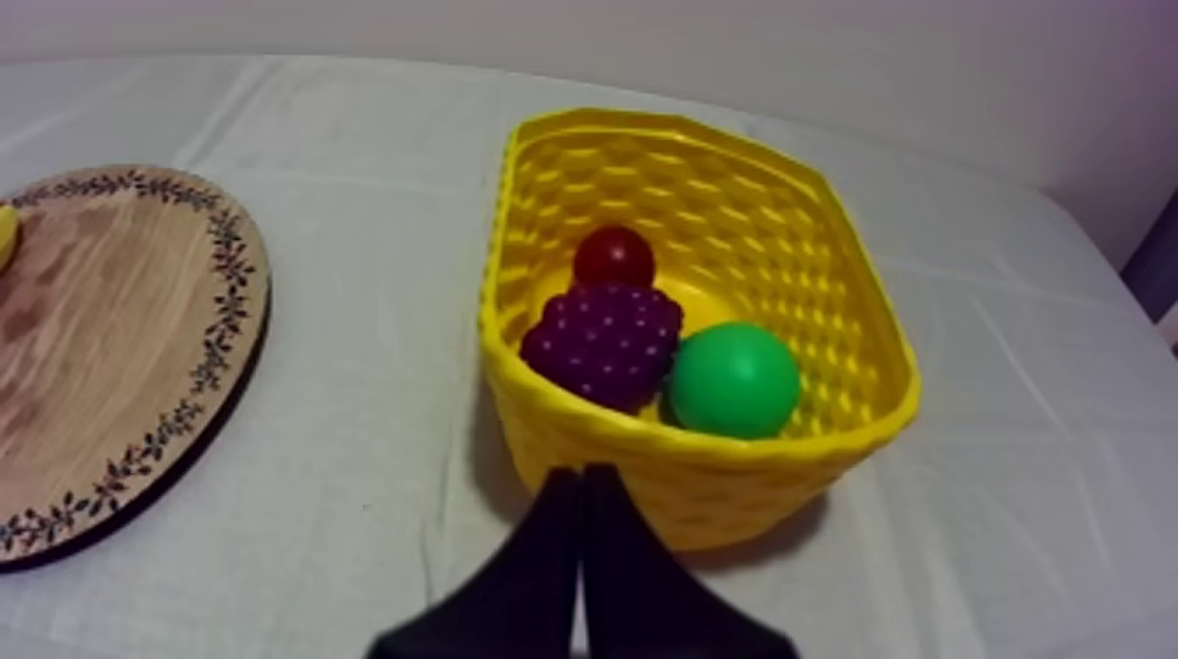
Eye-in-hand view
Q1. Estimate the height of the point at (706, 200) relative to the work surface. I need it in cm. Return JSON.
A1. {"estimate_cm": 6}

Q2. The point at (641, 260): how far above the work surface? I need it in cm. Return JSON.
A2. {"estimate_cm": 4}

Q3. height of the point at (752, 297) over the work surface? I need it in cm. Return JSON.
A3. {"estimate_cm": 2}

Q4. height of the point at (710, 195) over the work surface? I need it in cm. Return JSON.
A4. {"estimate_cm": 6}

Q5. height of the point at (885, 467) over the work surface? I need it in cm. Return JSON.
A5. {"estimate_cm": 0}

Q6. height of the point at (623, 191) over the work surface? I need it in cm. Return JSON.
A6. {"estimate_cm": 6}

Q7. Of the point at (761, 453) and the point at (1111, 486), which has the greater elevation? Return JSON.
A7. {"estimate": "point at (761, 453)"}

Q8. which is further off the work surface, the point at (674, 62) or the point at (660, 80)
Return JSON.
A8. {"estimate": "point at (674, 62)"}

